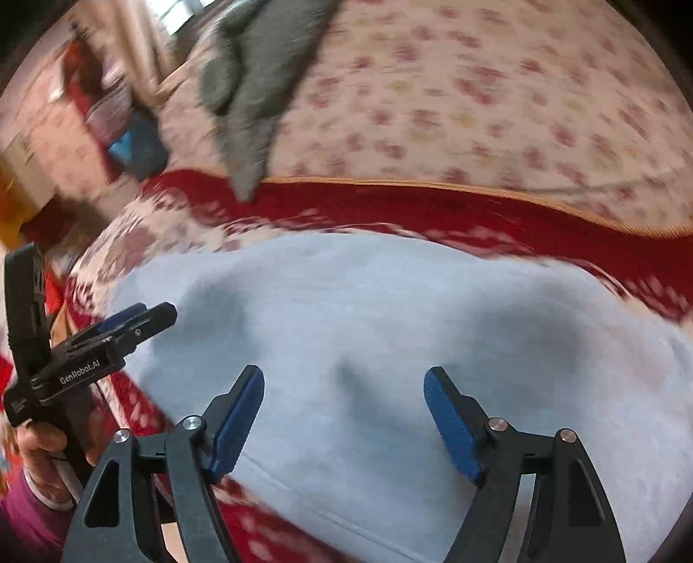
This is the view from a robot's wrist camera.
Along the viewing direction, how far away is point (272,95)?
35.4 cm
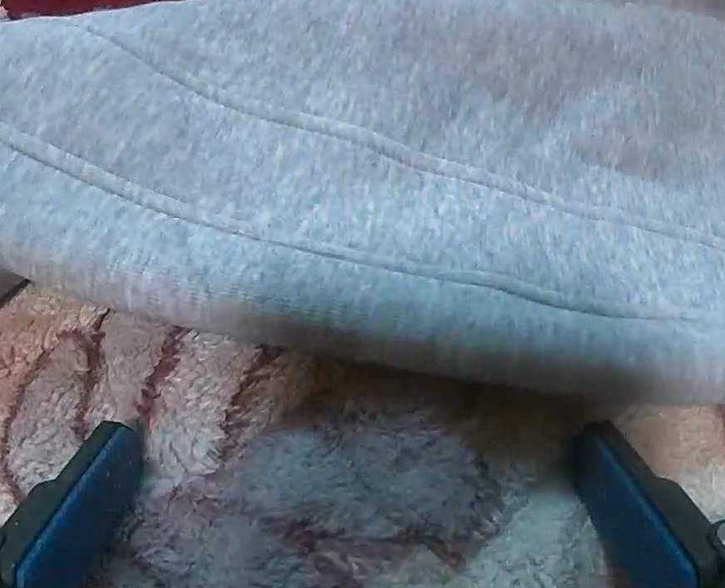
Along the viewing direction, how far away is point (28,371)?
12.1 cm
